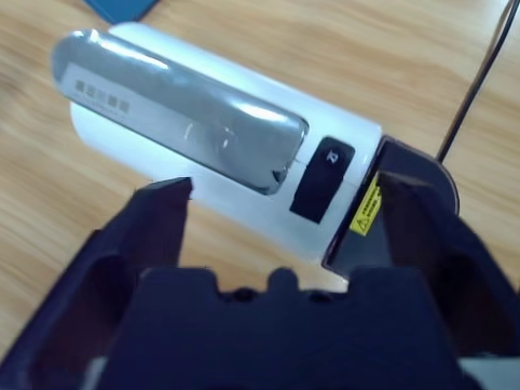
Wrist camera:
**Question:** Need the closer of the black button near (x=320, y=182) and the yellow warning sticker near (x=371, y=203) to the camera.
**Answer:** The black button.

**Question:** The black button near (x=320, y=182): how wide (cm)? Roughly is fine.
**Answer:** 2 centimeters.

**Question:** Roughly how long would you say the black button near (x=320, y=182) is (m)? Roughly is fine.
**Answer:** 0.05 meters.

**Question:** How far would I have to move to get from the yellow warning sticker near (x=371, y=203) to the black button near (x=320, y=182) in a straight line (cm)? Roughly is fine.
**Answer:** 6 centimeters.

